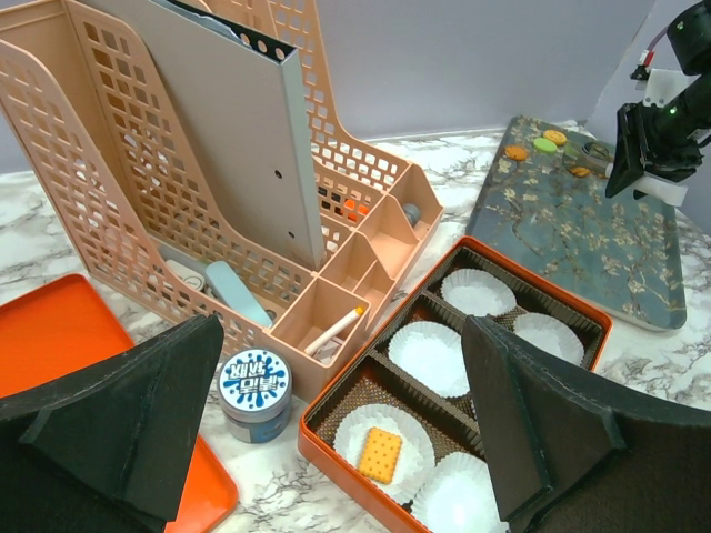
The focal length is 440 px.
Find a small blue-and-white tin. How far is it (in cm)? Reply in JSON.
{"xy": [256, 378], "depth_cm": 37.7}
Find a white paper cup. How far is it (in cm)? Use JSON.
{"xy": [480, 294], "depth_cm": 55.3}
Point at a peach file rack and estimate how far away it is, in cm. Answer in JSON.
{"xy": [87, 108], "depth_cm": 40.9}
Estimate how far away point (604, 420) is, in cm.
6.5
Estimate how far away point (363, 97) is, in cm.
71.5
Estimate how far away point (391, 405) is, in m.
0.433
